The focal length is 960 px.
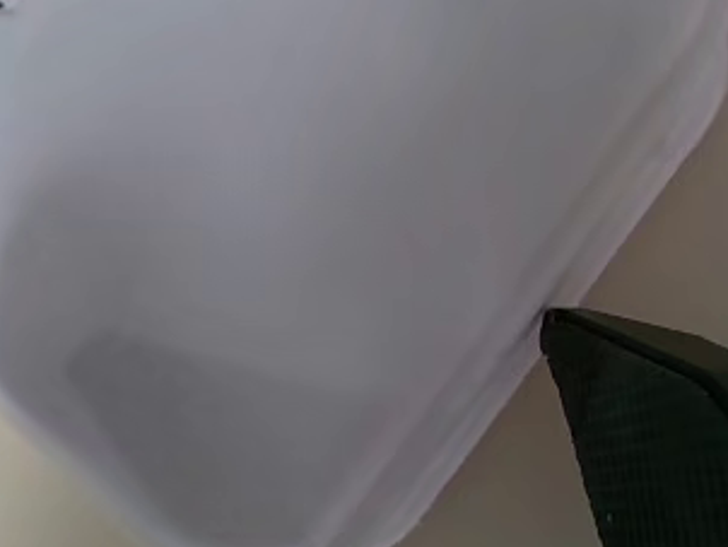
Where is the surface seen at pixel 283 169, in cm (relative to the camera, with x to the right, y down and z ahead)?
(-0.9, -1.1, 10.0)

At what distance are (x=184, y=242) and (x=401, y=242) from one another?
0.077 ft

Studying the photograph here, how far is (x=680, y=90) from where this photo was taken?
0.338ft

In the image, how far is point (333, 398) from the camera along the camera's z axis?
9.7cm

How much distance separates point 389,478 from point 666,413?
27 mm

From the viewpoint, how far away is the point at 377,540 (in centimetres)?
9.8

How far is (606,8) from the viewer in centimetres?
9.7

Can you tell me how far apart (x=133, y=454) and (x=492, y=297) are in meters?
0.041

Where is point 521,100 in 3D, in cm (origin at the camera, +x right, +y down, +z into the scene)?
(1.5, -1.7, 9.7)

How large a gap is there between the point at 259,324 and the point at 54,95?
0.039 m

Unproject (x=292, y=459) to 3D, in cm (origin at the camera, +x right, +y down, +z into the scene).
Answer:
(-0.7, 1.9, 9.7)

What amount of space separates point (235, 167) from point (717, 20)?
2.03 inches

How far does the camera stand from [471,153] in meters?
0.097

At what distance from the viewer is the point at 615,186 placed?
0.100 metres

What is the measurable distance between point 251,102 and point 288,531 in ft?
0.148

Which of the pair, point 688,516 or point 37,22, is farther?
point 37,22

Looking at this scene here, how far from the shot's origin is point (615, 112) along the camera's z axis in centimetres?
9.9

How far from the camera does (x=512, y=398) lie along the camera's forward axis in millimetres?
103

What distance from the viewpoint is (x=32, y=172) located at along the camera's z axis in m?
0.110
